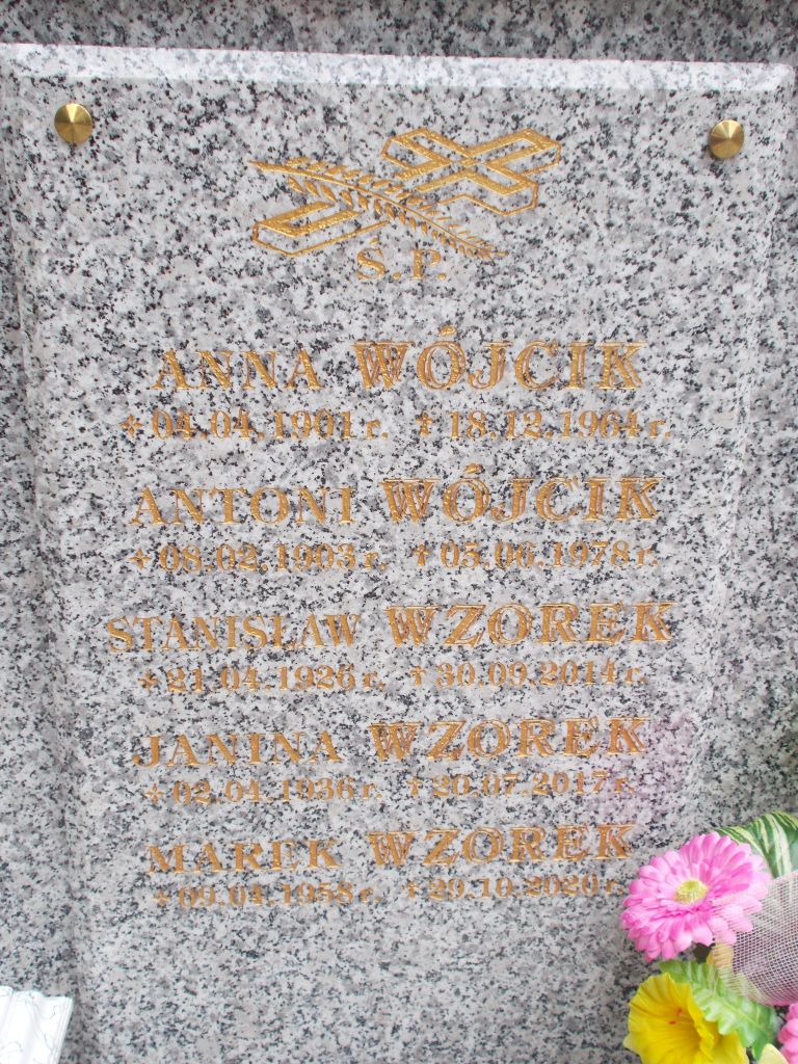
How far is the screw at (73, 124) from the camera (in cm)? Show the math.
Endpoints: (73, 102), (73, 145)
Real size ≈ 2.4 cm
Size in the image = 145 - 102 = 43 px
Focal length ≈ 1200 px
Distance = focal length · real size / size in the image = 1200 · 2.4 / 43 = 67.0 cm
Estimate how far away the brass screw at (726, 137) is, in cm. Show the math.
Endpoints: (726, 119), (726, 160)
Real size ≈ 2.4 cm
Size in the image = 160 - 119 = 41 px
Distance = focal length · real size / size in the image = 1200 · 2.4 / 41 = 70.2 cm
